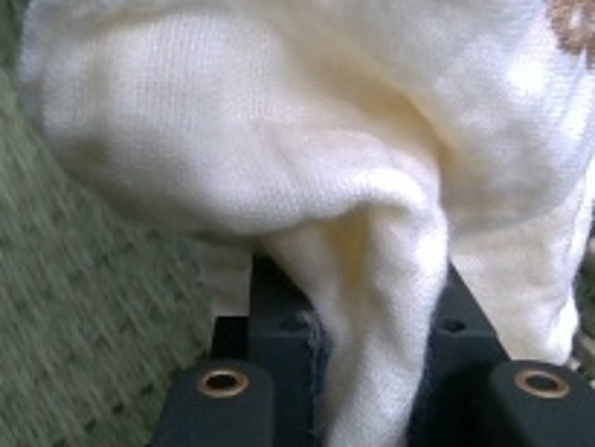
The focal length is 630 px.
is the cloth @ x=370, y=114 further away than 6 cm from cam Yes.
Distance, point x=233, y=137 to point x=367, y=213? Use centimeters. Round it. 2
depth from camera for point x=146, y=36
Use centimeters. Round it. 8
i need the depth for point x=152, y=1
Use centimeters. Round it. 8
